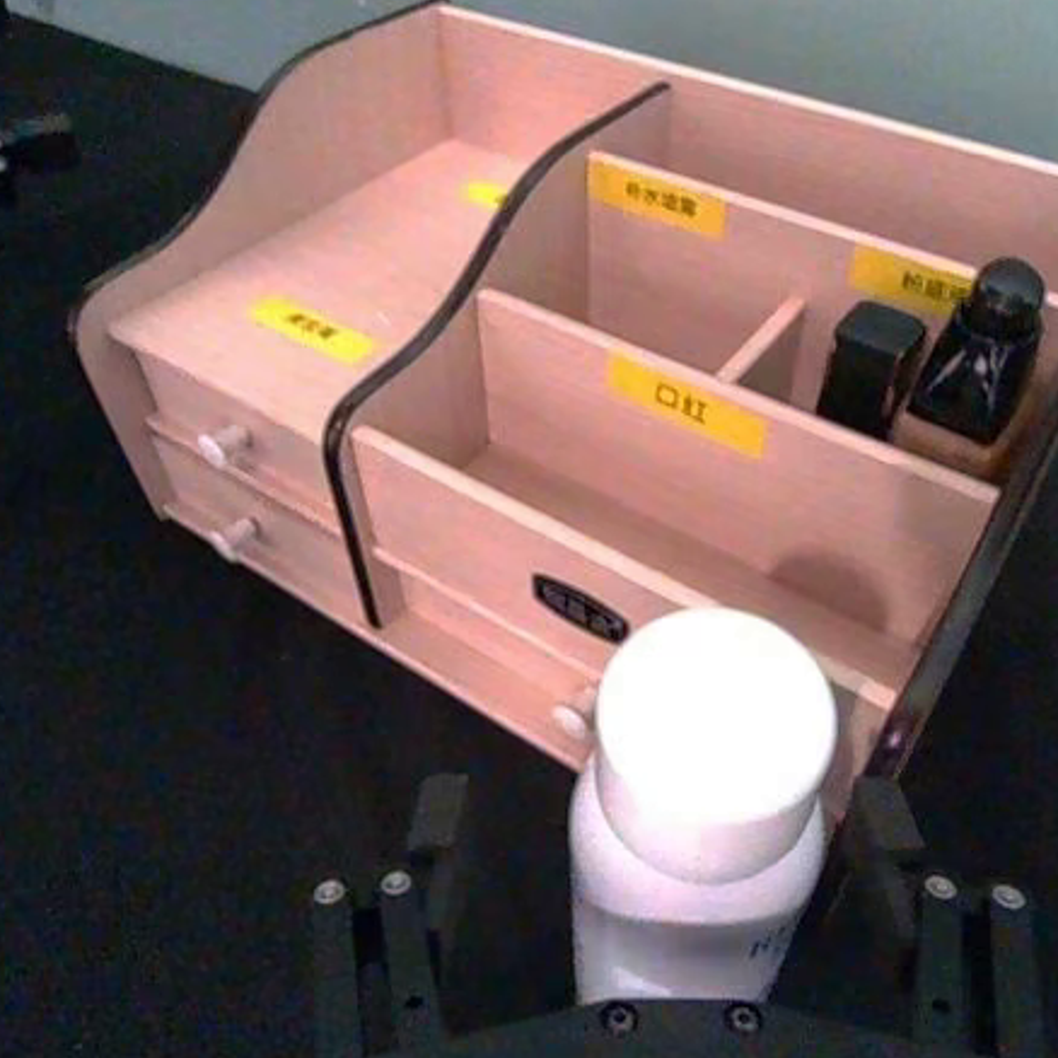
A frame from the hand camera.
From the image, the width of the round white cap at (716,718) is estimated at 1.3 inches.
